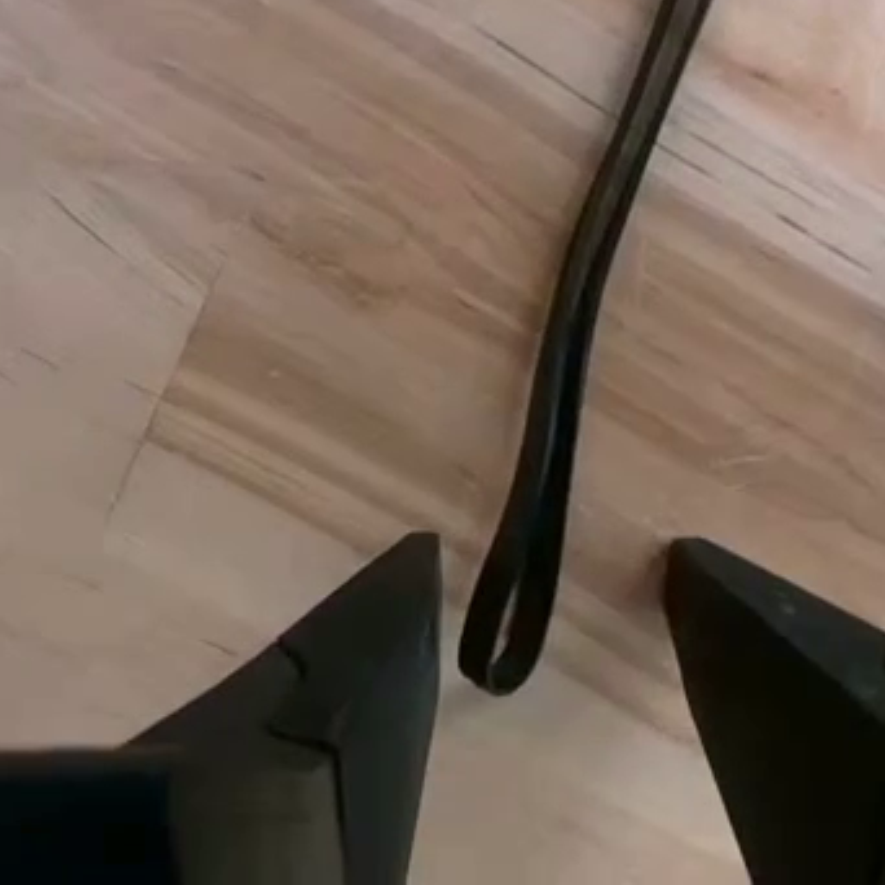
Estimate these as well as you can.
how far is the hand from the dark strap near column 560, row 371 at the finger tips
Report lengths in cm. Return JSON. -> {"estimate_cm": 2.6}
